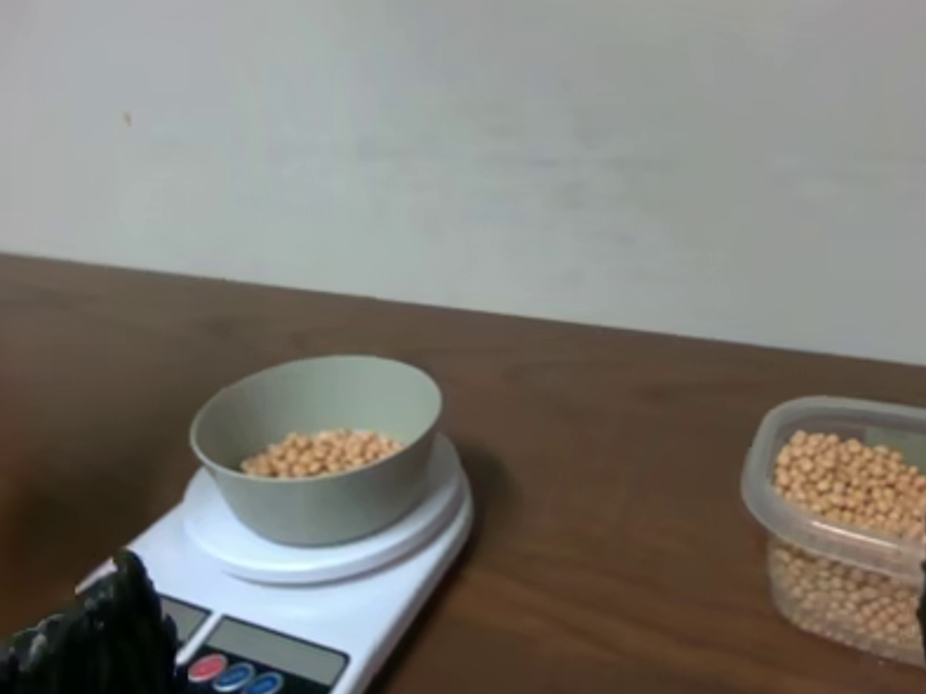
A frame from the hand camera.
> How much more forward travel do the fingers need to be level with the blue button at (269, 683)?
15 cm
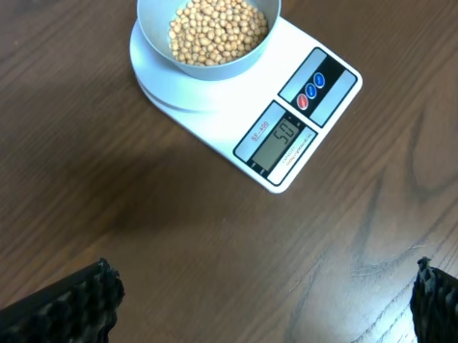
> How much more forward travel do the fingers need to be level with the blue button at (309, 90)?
25 cm
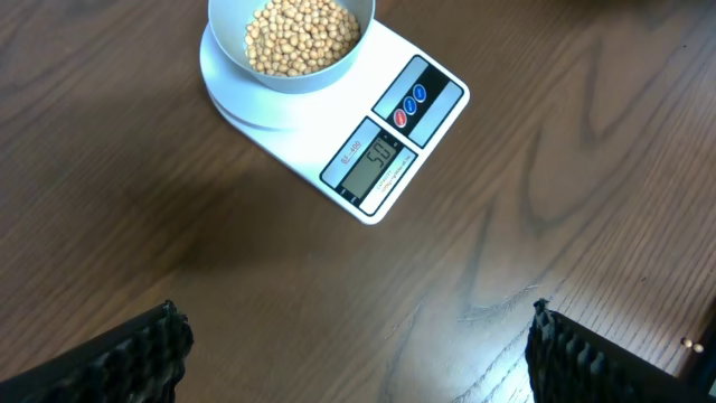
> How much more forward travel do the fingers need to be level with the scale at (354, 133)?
23 cm
